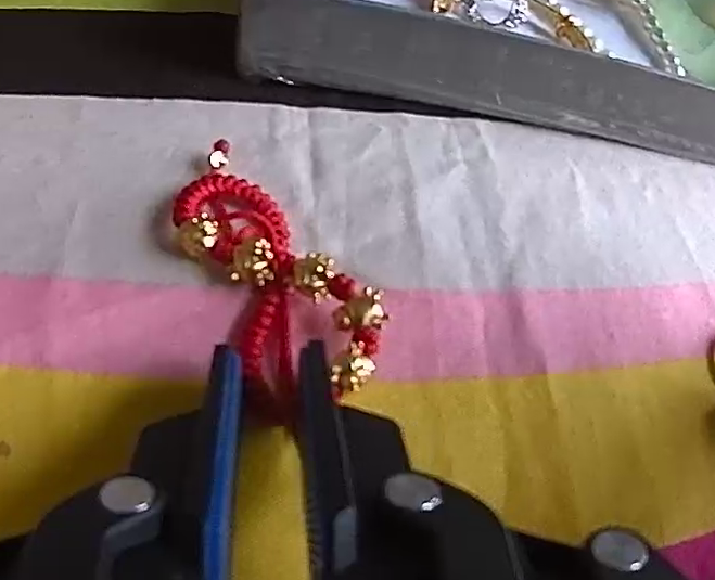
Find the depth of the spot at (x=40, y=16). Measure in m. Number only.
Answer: 0.186
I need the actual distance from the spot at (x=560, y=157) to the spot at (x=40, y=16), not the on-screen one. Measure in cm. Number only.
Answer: 17.2
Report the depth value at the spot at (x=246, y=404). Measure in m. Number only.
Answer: 0.131
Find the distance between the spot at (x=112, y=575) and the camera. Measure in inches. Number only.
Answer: 2.6
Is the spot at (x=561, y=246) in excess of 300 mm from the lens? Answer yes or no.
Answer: no
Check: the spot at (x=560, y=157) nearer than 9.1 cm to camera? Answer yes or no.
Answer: no
